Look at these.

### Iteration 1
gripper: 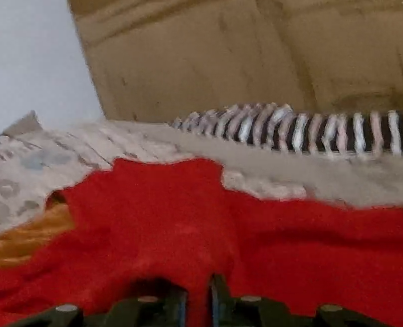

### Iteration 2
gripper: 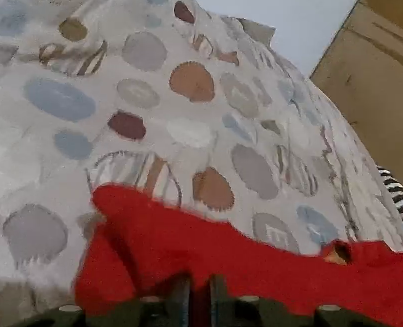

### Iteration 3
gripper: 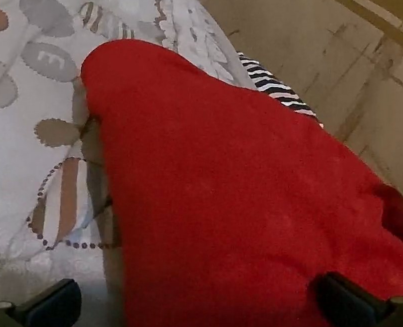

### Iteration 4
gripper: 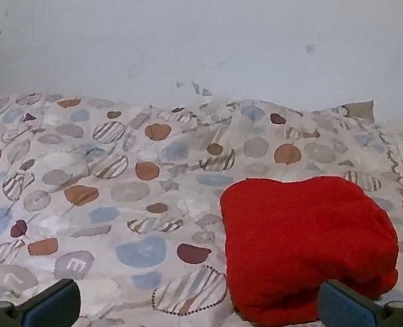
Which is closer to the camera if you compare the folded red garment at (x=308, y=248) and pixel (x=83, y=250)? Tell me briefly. The folded red garment at (x=308, y=248) sits closer.
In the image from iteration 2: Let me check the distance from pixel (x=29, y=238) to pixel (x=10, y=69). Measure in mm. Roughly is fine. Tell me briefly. Looks like 194mm.
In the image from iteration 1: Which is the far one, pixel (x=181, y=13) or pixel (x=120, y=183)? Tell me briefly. That would be pixel (x=181, y=13).
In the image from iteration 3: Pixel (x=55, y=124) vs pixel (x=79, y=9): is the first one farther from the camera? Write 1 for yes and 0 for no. 0
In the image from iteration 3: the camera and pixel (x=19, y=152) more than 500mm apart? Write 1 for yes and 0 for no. 0
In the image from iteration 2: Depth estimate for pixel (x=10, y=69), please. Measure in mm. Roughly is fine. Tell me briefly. 316mm, roughly.
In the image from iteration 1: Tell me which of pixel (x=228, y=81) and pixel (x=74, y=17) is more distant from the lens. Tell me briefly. Pixel (x=74, y=17) is further away.
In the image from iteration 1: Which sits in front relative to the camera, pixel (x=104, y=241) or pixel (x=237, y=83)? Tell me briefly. Should be pixel (x=104, y=241).
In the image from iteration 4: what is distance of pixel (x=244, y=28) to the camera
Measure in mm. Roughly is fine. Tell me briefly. Roughly 1599mm from the viewpoint.
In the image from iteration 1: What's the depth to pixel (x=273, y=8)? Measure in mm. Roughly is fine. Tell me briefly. Pixel (x=273, y=8) sits about 844mm away.
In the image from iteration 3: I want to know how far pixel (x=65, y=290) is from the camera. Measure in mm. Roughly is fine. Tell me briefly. Its depth is about 121mm.
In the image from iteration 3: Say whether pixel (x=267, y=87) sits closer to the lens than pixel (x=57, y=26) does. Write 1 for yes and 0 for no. 0
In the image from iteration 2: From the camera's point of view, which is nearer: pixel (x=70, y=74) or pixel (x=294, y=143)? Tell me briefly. Pixel (x=70, y=74).
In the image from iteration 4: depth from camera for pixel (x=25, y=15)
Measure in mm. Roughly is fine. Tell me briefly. Estimated at 1682mm.
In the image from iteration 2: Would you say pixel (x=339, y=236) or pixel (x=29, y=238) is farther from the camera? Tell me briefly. Pixel (x=339, y=236), by depth.
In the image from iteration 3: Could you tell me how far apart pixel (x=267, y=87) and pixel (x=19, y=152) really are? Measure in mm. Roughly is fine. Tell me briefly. Around 590mm.
